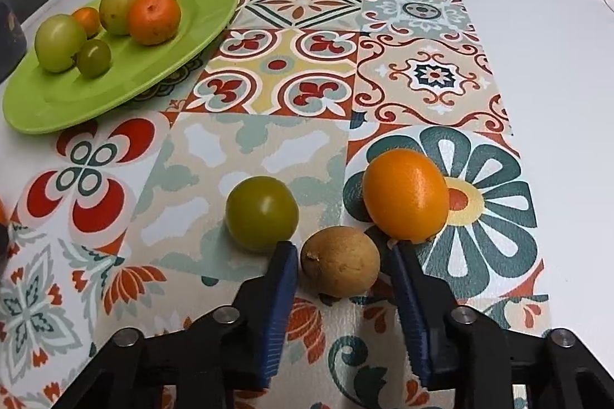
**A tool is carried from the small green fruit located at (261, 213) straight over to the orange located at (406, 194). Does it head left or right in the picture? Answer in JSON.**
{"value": "right"}

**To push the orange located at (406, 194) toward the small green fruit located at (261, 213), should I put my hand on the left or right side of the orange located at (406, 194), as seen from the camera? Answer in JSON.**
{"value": "right"}

